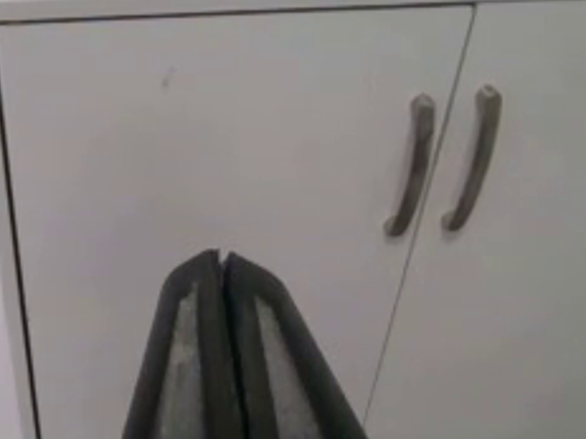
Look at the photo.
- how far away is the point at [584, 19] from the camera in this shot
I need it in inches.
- around 19.3 in
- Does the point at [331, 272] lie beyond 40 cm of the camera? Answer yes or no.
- yes
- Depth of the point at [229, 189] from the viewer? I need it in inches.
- around 18.9 in
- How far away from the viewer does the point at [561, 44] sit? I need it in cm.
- around 49.6 cm
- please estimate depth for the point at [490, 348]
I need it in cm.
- around 63.5 cm
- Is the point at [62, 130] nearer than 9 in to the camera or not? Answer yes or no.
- no
